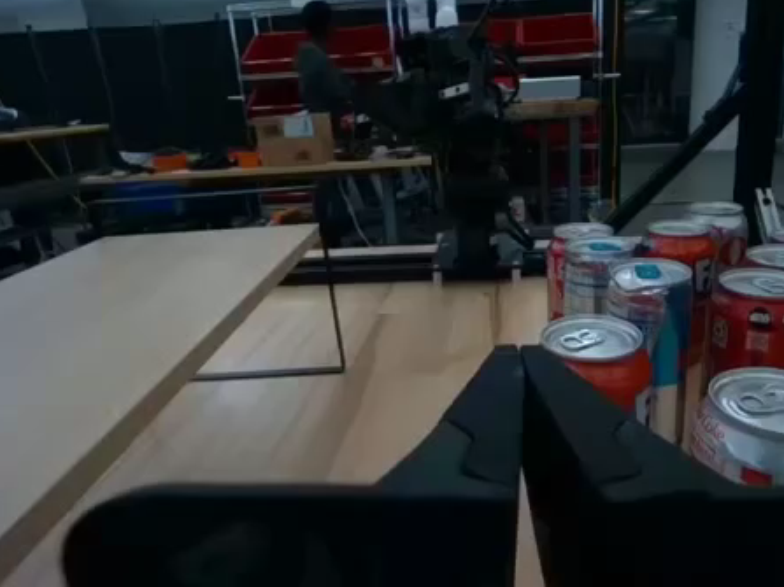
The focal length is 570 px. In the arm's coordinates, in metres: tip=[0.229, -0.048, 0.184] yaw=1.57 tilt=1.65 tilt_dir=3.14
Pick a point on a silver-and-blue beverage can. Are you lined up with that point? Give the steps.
Silver-and-blue beverage can: pixel (651, 281)
Going straight down, the gripper lands: below the image
Error right in the image ≈ 0.100 m
Error up in the image ≈ 0.242 m
Image right, in the arm's axes = (cos(yaw), sin(yaw)) = (cos(1.57), sin(1.57)) = (0.001, 1.000)
Image up, in the arm's axes = (-sin(yaw), cos(yaw)) = (-1.000, 0.001)
Move = error right × image right + error up × image up = 0.100 × (0.001, 1.000) + 0.242 × (-1.000, 0.001) = (-0.242, 0.100) m
Goal = tip + move = (0.229, -0.048) + (-0.242, 0.100) = (-0.013, 0.052) m
Length of the move = √((-0.242)² + 0.100²) = 0.262 m
Lined up (within 0.02 m)? 0.262 ≥ 0.02, so no
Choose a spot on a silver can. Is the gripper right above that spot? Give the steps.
Silver can: pixel (593, 253)
Going straight down, the gripper lands: below the image
Error right in the image ≈ 0.077 m
Error up in the image ≈ 0.307 m
Image right, in the arm's axes = (cos(yaw), sin(yaw)) = (cos(1.57), sin(1.57)) = (0.001, 1.000)
Image up, in the arm's axes = (-sin(yaw), cos(yaw)) = (-1.000, 0.001)
Move = error right × image right + error up × image up = 0.077 × (0.001, 1.000) + 0.307 × (-1.000, 0.001) = (-0.307, 0.077) m
Goal = tip + move = (0.229, -0.048) + (-0.307, 0.077) = (-0.078, 0.029) m
Length of the move = √((-0.307)² + 0.077²) = 0.317 m
Lined up (within 0.02 m)? 0.317 ≥ 0.02, so no
